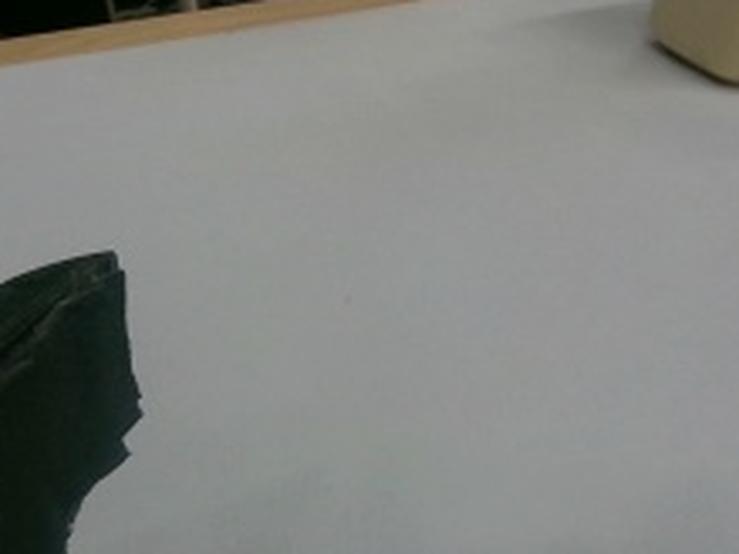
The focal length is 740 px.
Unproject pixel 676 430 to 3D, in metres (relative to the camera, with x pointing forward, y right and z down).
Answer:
(0.200, 0.086, 0.043)

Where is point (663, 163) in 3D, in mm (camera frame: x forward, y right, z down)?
(307, 127, -49)

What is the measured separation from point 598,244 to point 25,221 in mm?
218

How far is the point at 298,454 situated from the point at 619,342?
4.12 inches

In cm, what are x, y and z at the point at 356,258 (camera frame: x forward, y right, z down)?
(26.4, -0.4, -0.7)

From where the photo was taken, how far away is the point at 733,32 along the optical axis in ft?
1.122

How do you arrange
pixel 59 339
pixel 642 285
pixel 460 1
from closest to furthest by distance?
pixel 59 339 → pixel 642 285 → pixel 460 1

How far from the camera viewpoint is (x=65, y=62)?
402 mm

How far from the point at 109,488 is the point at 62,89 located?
0.817 feet

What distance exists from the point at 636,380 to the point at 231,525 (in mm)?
122

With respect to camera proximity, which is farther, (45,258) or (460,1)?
(460,1)

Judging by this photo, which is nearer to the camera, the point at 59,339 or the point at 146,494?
the point at 59,339

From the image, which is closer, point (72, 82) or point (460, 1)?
point (72, 82)

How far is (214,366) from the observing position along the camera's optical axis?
226 millimetres

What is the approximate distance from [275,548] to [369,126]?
0.208 meters

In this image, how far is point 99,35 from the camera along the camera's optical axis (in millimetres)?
466

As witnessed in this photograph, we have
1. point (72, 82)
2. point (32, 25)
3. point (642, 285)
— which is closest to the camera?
point (642, 285)

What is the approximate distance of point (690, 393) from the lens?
21.0 centimetres

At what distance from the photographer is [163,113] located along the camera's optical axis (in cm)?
35.4

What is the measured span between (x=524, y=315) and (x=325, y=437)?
78mm

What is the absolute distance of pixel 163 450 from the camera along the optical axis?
203mm

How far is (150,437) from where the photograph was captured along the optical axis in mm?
207

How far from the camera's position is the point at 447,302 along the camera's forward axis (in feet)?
0.801
